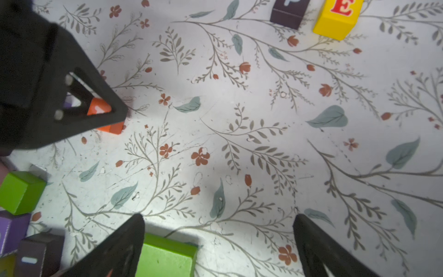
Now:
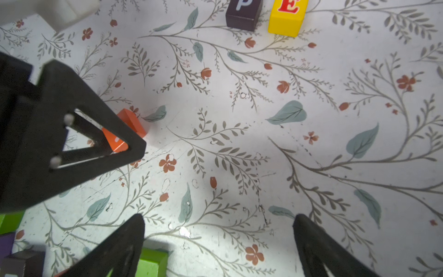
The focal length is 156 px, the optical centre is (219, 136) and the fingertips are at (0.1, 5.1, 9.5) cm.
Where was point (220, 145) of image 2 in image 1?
[256, 143]
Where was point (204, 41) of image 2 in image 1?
[244, 34]
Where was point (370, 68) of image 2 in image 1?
[415, 81]
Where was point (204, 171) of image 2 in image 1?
[238, 168]
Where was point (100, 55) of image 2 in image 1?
[129, 36]
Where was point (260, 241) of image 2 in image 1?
[294, 242]
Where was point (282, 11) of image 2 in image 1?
[334, 12]
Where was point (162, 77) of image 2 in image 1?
[197, 66]
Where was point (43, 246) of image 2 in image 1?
[62, 230]
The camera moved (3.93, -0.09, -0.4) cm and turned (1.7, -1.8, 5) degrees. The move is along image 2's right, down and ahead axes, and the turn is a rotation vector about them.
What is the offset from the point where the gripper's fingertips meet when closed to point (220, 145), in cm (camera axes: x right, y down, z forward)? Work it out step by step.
In image 1: (256, 143)
Lens distortion: small
Without the rotation = (256, 143) rotated by (-1.7, 1.8, -5) degrees = (262, 144)
Parallax in x = 262 − 220 = 42 px
Pixels from centre = 262 − 219 = 43 px
Depth = (focal length × move right − pixels from centre × move ahead) ÷ parallax = (156 × 3.93 − 43 × (-0.4)) ÷ 42 = (613.08 − (-17.2)) ÷ 42 = 630.28 ÷ 42 = 15.0 cm
Right of the camera = (x − centre x) × depth ÷ focal length = (220 − 219) × 15.0 ÷ 156 = 0.1 cm
Down from the camera = (y − centre y) × depth ÷ focal length = (145 − 136) × 15.0 ÷ 156 = 0.9 cm
From the fingertips = (right, down, depth) − fingertips = (0.1, 0.9, 15.0) − (0.1, 5.1, 9.5) = (0.0, -4.2, 5.5) cm
If I closed now, would that point be between the fingertips? no
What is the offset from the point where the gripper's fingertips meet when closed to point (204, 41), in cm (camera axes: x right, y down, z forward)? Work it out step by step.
In image 1: (244, 34)
Lens distortion: small
Without the rotation = (244, 34) rotated by (-1.7, 1.8, -5) degrees = (240, 38)
Parallax in x = 240 − 204 = 36 px
Pixels from centre = 240 − 219 = 21 px
Depth = (focal length × move right − pixels from centre × move ahead) ÷ parallax = (156 × 3.93 − 21 × (-0.4)) ÷ 36 = (613.08 − (-8.4)) ÷ 36 = 621.48 ÷ 36 = 17.3 cm
Right of the camera ≈ -1.6 cm
Down from the camera ≈ -9.9 cm
From the fingertips = (right, down, depth) − fingertips = (-1.6, -9.9, 17.3) − (0.1, 5.1, 9.5) = (-1.7, -15.0, 7.8) cm
If I closed now, would that point be between the fingertips? no
